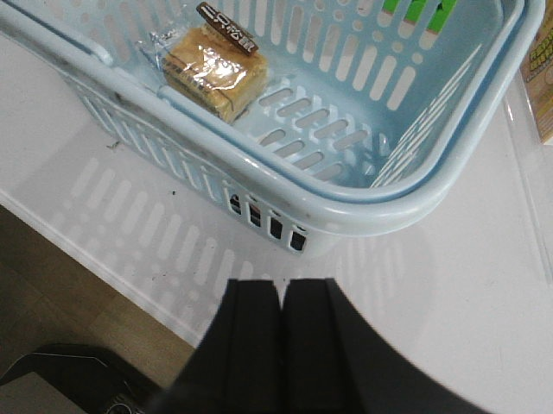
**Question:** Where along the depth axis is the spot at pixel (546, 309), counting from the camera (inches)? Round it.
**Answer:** Its depth is about 14 inches.

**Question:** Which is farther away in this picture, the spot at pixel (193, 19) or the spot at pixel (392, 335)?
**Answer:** The spot at pixel (193, 19) is the more distant one.

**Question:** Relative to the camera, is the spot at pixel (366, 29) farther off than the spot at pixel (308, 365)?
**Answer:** yep

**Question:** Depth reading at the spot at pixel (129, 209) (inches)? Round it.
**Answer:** It's roughly 15 inches from the lens.

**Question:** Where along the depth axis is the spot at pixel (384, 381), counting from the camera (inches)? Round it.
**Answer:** I'd say 3 inches.

